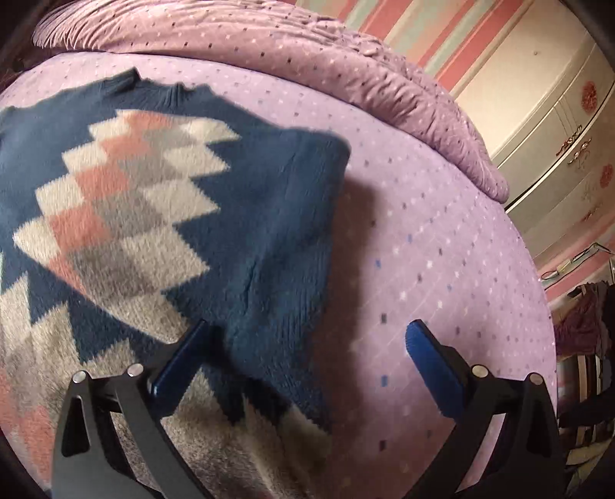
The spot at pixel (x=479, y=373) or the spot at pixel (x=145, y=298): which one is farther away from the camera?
spot at pixel (x=145, y=298)

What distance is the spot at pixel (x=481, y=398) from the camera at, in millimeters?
48

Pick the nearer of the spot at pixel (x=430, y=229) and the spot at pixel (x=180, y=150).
spot at pixel (x=180, y=150)

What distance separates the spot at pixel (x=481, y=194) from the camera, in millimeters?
498

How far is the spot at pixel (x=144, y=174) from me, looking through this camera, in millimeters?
124

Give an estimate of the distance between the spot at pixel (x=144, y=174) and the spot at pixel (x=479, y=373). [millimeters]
204

